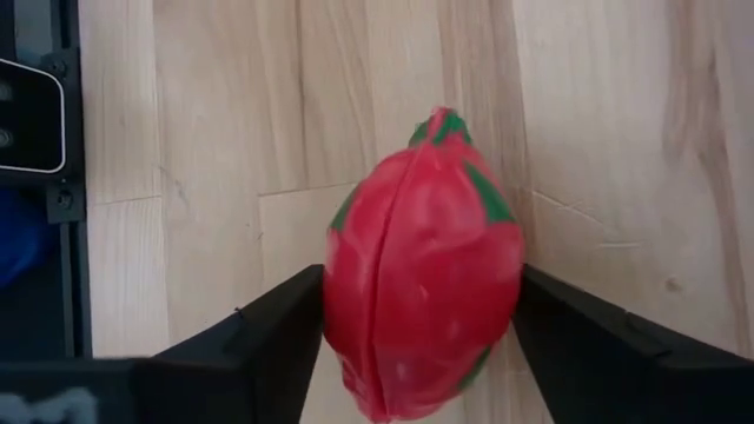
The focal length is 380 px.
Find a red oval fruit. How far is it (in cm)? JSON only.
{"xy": [424, 265], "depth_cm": 8.0}
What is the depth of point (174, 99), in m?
0.155
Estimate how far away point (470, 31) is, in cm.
11.8
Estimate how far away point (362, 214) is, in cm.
8.5
